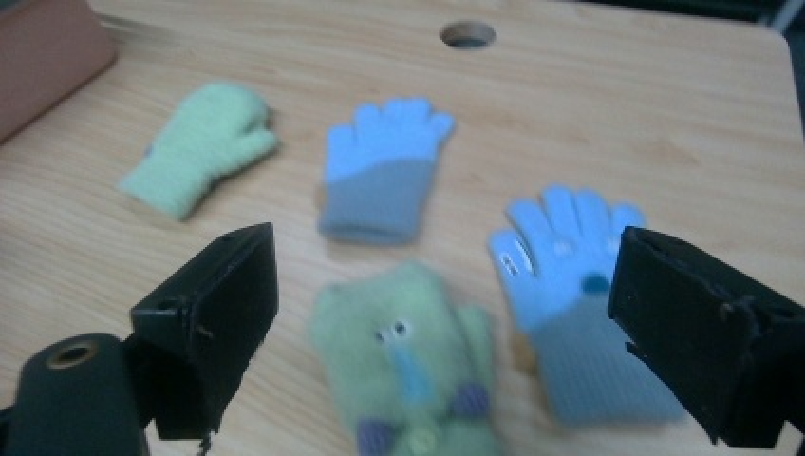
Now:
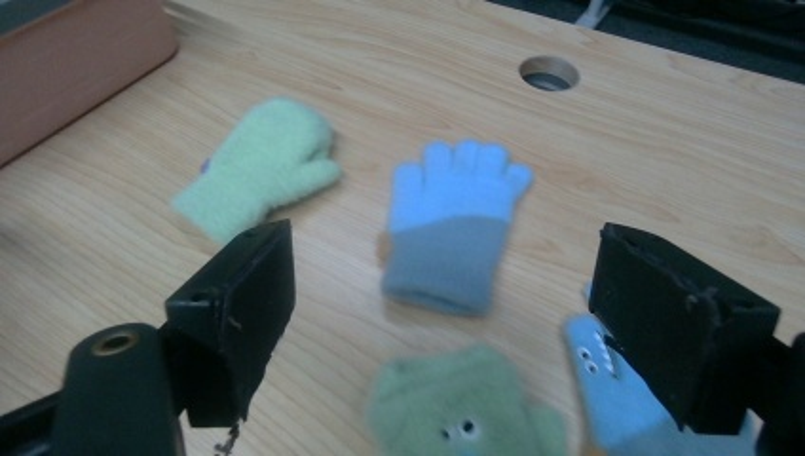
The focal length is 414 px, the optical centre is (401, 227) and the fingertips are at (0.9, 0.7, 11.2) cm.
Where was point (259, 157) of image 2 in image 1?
[198, 135]
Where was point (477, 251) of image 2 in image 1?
[406, 190]
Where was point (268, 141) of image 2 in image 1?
[206, 120]
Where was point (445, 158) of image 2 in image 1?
[374, 117]
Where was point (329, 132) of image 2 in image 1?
[264, 107]
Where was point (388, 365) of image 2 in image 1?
[324, 288]
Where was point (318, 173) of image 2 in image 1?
[255, 143]
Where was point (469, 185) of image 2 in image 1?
[397, 136]
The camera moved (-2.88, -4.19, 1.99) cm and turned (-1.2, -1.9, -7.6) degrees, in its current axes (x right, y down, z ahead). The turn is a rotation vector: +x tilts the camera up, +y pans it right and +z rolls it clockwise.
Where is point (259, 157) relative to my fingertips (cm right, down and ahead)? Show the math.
Same point in image 1: (198, 135)
Lens distortion: small
Without the rotation = (198, 135) rotated by (1.2, 1.9, 7.6) degrees = (228, 102)
Disparity in y = 102 - 157 = -55 px
Pixels from centre = 102 - 227 = -125 px
Depth = (focal length × move down - pixels from centre × move ahead) / disparity = (414 × (-4.19) - (-125) × 1.99) / (-55) = (-1734.66 - (-248.75)) / (-55) = -1485.91 / (-55) = 27.0 cm
Right of the camera = (x - centre x) × depth / focal length = (259 - 401) × 27.0 / 414 = -9.3 cm
Down from the camera = (y - centre y) × depth / focal length = (157 - 227) × 27.0 / 414 = -4.6 cm
From the fingertips = (right, down, depth) - fingertips = (-9.3, -4.6, 27.0) - (0.9, 0.7, 11.2) = (-10.2, -5.3, 15.8) cm
Between the fingers? no
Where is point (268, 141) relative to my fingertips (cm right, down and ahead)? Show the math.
Same point in image 1: (206, 120)
Lens distortion: small
Without the rotation = (206, 120) rotated by (1.2, 1.9, 7.6) degrees = (238, 89)
Disparity in y = 89 - 141 = -52 px
Pixels from centre = 89 - 227 = -138 px
Depth = (focal length × move down - pixels from centre × move ahead) / disparity = (414 × (-4.19) - (-138) × 1.99) / (-52) = (-1734.66 - (-274.62)) / (-52) = -1460.04 / (-52) = 28.1 cm
Right of the camera = (x - centre x) × depth / focal length = (268 - 401) × 28.1 / 414 = -9.0 cm
Down from the camera = (y - centre y) × depth / focal length = (141 - 227) × 28.1 / 414 = -5.8 cm
From the fingertips = (right, down, depth) - fingertips = (-9.0, -5.8, 28.1) - (0.9, 0.7, 11.2) = (-9.9, -6.5, 16.9) cm
Between the fingers? no
